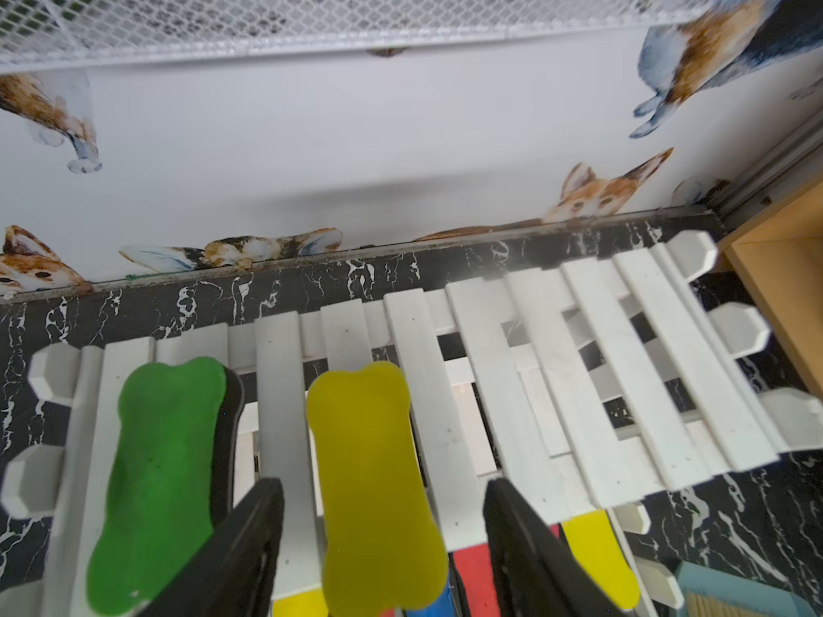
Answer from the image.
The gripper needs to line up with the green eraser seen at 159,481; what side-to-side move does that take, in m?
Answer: Left: 0.073 m.
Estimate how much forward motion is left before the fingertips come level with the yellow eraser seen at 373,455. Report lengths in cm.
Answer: 1.5 cm.
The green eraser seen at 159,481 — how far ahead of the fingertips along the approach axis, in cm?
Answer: 1.2 cm.
